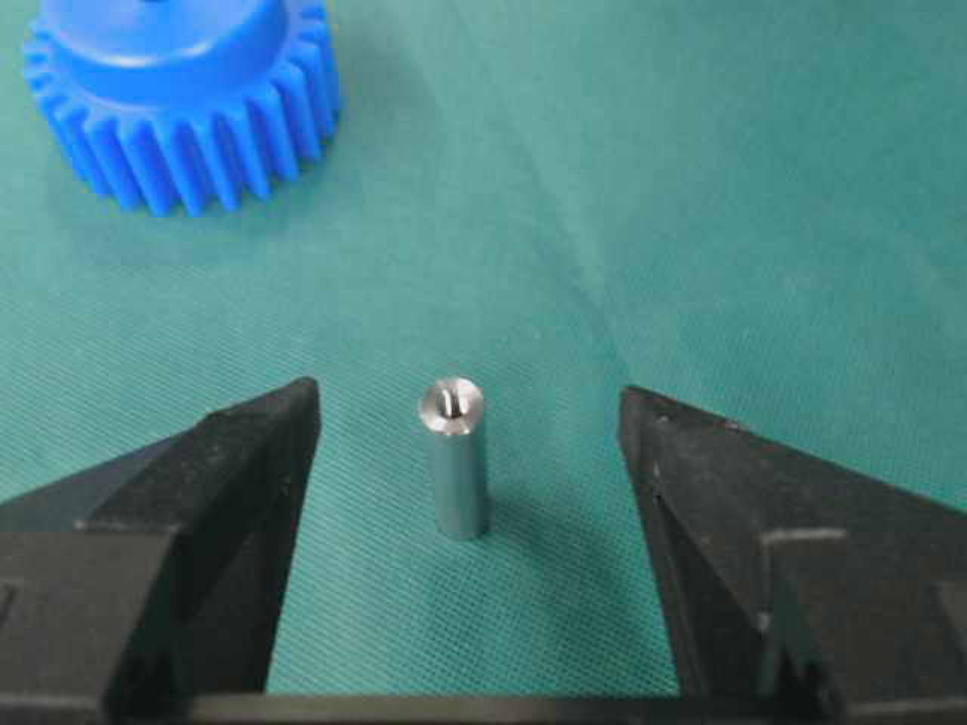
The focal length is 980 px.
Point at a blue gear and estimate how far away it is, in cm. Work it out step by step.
Pixel: (173, 101)
Edge pixels: (40, 107), (339, 107)
Apparent size = 339 − 40 = 299 px
Actual size ≈ 7.7 cm
Depth = focal length × actual size ÷ apparent size = 980 × 7.7 ÷ 299 = 25.2 cm
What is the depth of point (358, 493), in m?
0.215
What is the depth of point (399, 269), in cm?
24.9
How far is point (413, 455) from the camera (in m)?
0.220
